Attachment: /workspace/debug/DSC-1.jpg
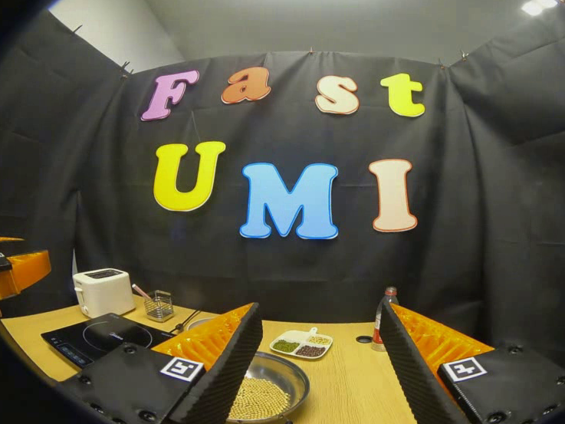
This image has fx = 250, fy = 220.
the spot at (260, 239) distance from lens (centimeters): 89.3
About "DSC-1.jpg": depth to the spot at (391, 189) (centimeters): 83.0
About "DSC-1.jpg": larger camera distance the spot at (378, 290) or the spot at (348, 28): spot at (348, 28)
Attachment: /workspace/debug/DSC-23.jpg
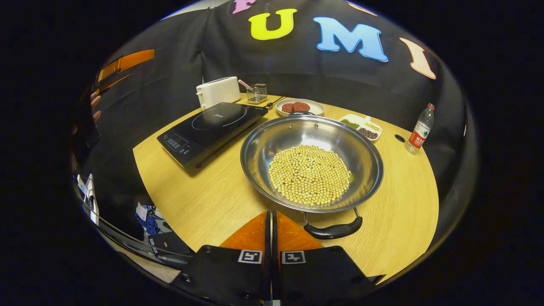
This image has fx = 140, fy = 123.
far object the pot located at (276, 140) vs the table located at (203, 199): pot
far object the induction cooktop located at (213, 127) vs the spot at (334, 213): induction cooktop located at (213, 127)
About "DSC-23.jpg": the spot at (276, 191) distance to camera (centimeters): 24.3
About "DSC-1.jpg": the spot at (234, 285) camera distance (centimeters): 89.2
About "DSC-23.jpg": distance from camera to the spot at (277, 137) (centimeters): 32.1
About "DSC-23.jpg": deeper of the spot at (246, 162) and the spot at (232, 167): spot at (232, 167)
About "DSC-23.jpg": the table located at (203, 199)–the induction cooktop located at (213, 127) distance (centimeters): 23.1
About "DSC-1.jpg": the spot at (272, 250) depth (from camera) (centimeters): 88.4
